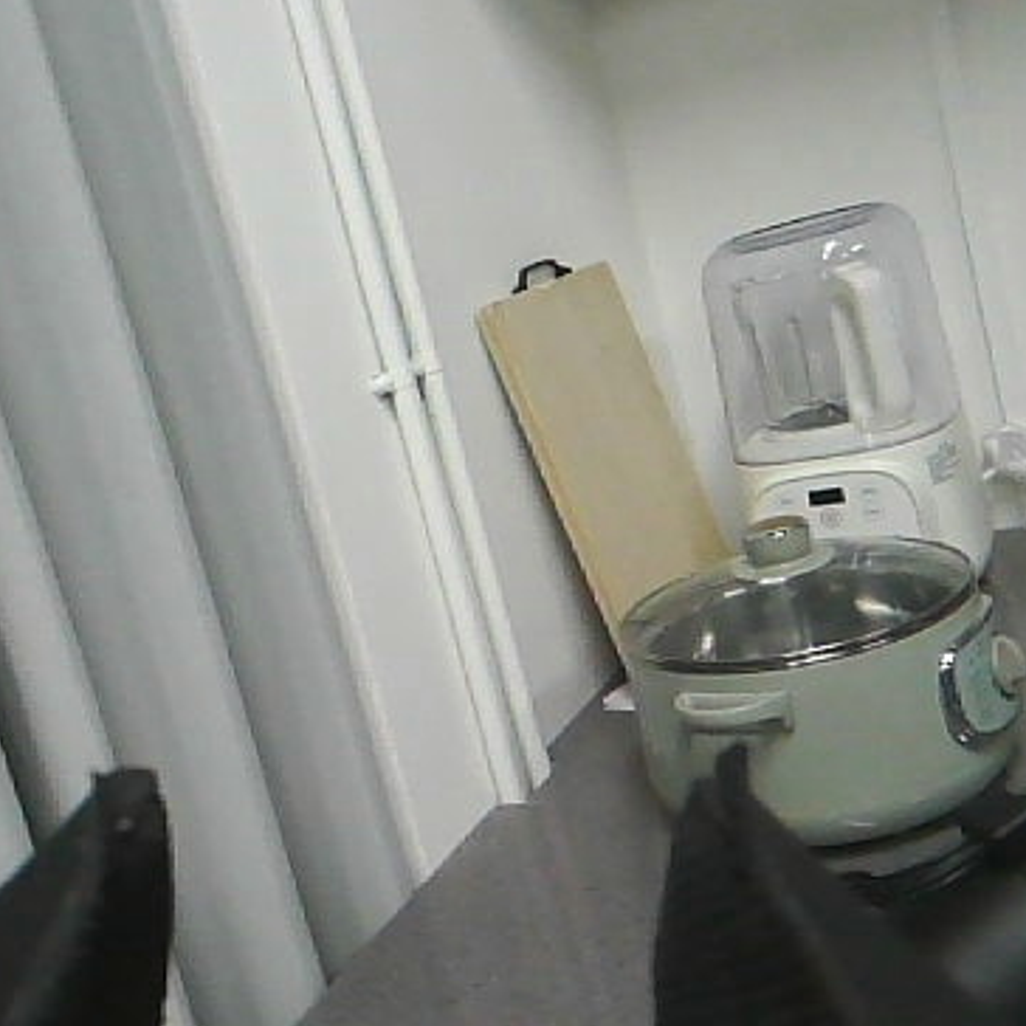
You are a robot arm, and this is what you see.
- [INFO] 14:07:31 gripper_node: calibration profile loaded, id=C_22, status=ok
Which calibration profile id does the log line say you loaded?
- C_22
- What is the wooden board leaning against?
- The wall
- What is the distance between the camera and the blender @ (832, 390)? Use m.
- 1.27 meters
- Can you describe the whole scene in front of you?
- A pale green electric pot with a glass lid sits on a grey surface, with a white blender under a clear cover behind it. A wooden board with a black handle leans in the corner, and white pipes run along the wall. Grey-white folds hang on the left, and two dark gripper fingers show at the bottom.
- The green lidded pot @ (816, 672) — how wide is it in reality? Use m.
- 0.24 meters
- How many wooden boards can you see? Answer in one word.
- One
